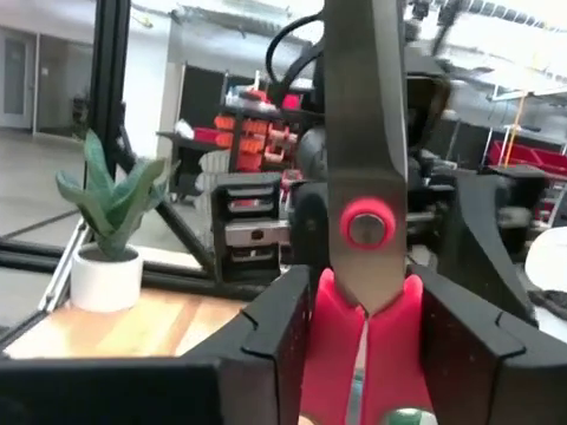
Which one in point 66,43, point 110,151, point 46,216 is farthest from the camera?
point 66,43

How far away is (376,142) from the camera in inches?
3.00

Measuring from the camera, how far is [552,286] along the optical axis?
72.37 inches

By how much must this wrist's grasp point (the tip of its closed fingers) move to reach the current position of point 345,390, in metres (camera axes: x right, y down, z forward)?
(-0.005, 0.024, -0.016)

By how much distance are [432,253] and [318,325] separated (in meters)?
0.133

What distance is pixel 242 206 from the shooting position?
0.193 metres

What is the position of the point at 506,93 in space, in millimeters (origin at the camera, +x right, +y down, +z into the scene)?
(2833, -1511, 4615)

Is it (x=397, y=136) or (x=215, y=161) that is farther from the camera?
(x=215, y=161)

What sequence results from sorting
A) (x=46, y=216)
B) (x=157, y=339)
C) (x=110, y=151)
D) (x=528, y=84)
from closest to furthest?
(x=157, y=339) → (x=110, y=151) → (x=46, y=216) → (x=528, y=84)

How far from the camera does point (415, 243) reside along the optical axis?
0.205 meters

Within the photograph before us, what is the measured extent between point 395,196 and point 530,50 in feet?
16.672

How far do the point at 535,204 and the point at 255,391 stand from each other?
21.5cm

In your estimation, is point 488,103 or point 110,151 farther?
point 488,103

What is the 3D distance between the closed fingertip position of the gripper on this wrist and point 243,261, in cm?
10.1

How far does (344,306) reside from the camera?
0.086 metres

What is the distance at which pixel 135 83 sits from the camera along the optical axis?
4.557 meters

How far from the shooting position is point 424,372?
8.8 cm

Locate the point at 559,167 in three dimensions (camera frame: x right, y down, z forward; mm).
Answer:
(3154, -520, 4084)

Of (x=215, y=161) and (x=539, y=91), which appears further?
(x=539, y=91)

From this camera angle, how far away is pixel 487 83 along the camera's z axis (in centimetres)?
460.9

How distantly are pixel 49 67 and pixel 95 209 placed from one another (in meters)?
5.413

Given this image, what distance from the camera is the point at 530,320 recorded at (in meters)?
0.125

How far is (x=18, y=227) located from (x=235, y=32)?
3.147 meters

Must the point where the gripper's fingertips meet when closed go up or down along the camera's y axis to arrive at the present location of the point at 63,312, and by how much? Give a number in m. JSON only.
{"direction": "down", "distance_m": 0.119}

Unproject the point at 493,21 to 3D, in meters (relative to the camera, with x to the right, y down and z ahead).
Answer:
(2.167, -1.973, 3.757)

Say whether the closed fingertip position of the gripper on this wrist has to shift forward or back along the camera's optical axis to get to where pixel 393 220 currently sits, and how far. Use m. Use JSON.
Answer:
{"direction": "back", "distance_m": 0.030}

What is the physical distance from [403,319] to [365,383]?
0.019 m
